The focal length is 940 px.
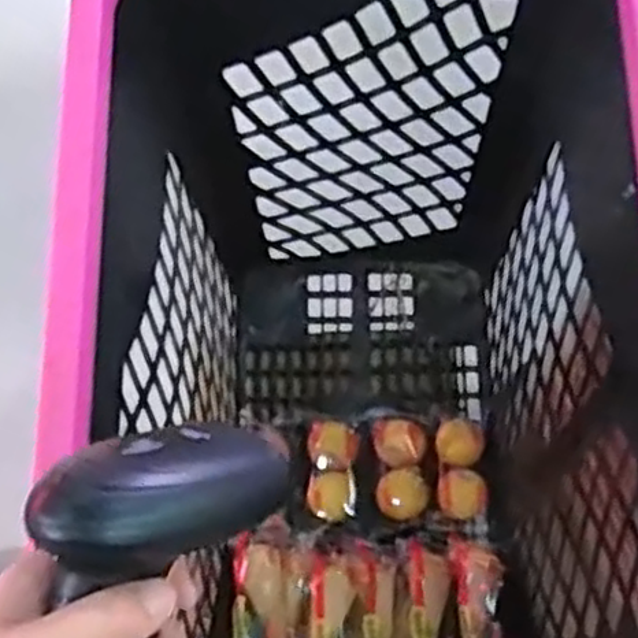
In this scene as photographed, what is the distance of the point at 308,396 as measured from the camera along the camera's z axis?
101.1cm

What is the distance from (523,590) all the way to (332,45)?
0.483m

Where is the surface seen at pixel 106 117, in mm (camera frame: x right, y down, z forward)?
(-132, -124, 605)

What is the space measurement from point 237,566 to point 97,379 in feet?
1.092

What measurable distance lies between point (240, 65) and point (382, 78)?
0.117 m

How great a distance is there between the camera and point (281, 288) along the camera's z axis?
3.364ft

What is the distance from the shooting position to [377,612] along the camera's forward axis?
0.851m

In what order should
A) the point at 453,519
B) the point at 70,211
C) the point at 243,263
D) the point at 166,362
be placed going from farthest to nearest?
the point at 243,263 → the point at 453,519 → the point at 166,362 → the point at 70,211

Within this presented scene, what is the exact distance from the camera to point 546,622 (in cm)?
74.5

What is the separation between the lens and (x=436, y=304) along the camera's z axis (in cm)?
102.4

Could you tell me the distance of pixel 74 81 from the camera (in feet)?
1.968

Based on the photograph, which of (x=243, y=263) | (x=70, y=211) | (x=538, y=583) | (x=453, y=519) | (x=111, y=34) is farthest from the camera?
(x=243, y=263)

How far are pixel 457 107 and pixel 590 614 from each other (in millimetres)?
434

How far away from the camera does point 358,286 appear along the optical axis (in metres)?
1.040

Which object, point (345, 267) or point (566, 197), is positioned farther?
point (345, 267)

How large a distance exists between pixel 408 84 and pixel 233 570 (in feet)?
1.463

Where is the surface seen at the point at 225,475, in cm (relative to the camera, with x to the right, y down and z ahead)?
(-3.3, 5.6, 33.0)

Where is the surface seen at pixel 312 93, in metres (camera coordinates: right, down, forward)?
(-0.005, -0.186, 0.810)

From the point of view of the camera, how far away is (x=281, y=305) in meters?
1.021

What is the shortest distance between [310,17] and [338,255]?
1.141 feet

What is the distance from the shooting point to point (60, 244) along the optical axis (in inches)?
21.93

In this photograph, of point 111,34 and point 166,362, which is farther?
point 166,362

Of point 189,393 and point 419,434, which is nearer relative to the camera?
point 189,393
